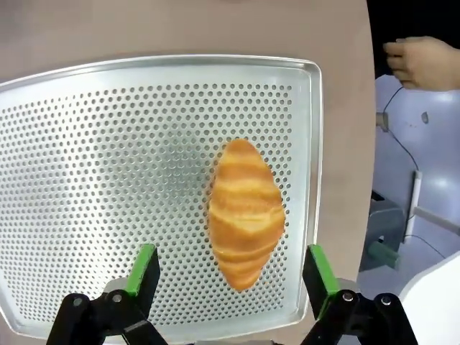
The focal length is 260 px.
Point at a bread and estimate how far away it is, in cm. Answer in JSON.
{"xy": [244, 211], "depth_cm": 20.5}
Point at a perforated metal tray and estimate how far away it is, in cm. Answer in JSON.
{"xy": [87, 180], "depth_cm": 21.7}
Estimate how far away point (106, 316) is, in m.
0.080
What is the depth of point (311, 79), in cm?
23.8
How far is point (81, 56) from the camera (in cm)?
19.3
